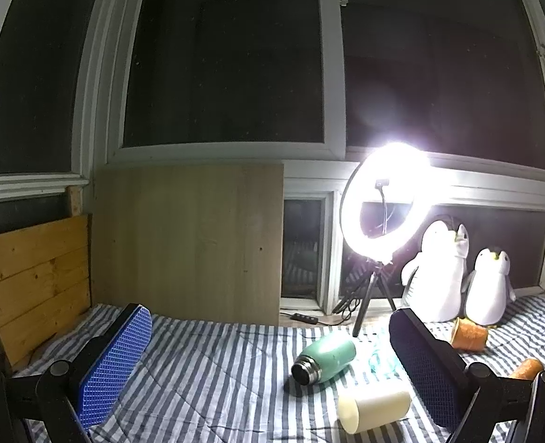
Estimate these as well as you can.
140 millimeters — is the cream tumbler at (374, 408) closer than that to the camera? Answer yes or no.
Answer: no
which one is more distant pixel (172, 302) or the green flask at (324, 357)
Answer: pixel (172, 302)
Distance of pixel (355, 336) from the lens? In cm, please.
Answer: 64.3 centimeters
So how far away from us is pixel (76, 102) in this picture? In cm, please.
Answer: 70.3 centimeters
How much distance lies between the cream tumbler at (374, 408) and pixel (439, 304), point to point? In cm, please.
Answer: 44.4 centimeters
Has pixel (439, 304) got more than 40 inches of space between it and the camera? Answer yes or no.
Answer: no
